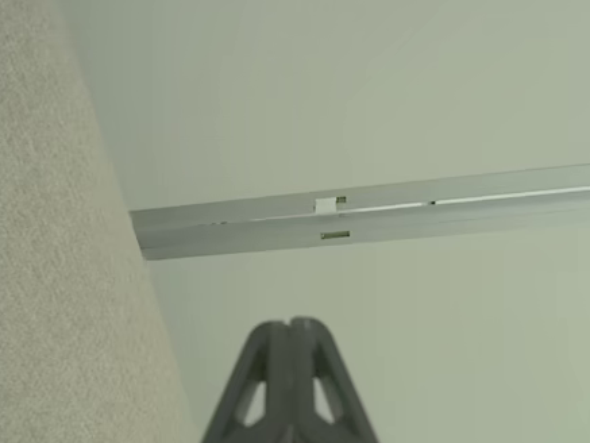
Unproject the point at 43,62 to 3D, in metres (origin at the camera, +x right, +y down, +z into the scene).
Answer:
(-0.115, -0.073, 0.308)

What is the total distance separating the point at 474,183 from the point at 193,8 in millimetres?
346

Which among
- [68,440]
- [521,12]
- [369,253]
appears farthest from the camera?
[369,253]

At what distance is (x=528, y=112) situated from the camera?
706mm

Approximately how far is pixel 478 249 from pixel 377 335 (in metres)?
0.172

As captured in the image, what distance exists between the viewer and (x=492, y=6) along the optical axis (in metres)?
0.661

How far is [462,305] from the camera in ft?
2.696

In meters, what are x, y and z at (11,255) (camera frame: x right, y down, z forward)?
(-0.112, 0.013, 0.256)

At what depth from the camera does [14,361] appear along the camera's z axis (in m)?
0.246

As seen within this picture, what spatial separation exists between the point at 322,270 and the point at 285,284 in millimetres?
51

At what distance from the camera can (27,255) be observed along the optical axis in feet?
0.884

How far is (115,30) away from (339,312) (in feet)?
1.380

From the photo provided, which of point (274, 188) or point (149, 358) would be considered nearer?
point (149, 358)

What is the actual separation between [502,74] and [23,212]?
21.45 inches

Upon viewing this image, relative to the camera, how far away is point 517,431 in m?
0.901

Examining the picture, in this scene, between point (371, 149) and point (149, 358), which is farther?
point (371, 149)

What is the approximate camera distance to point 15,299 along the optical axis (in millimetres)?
255

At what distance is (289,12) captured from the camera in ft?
2.222

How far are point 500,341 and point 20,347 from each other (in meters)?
0.701

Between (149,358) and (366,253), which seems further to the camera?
(366,253)

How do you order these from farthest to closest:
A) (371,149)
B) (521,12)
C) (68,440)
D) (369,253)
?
(369,253)
(371,149)
(521,12)
(68,440)

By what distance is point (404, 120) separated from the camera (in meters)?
0.722

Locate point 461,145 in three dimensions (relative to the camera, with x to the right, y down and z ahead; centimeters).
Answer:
(17.7, -8.0, 73.0)
